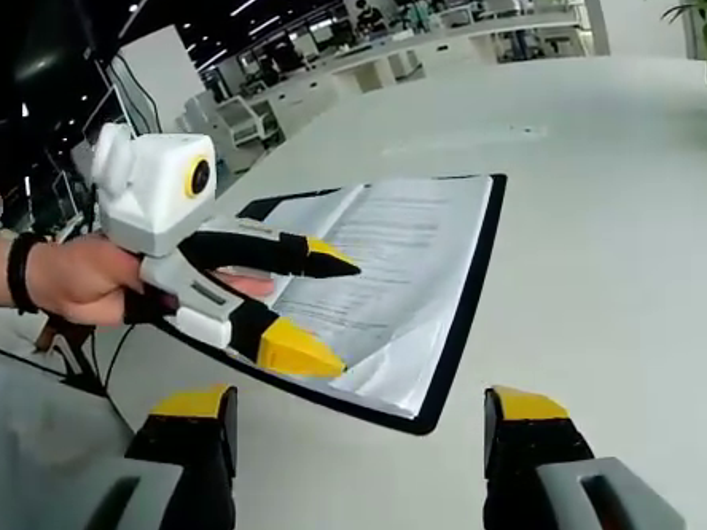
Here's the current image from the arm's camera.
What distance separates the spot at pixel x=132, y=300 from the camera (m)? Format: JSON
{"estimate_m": 0.20}
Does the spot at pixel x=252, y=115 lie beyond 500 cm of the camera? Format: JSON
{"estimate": false}
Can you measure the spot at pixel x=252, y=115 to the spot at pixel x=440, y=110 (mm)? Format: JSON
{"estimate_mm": 2853}
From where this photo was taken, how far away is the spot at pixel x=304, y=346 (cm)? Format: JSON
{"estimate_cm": 18}
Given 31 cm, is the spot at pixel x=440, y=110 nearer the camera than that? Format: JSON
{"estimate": false}
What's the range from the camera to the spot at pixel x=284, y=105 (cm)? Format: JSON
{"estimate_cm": 280}
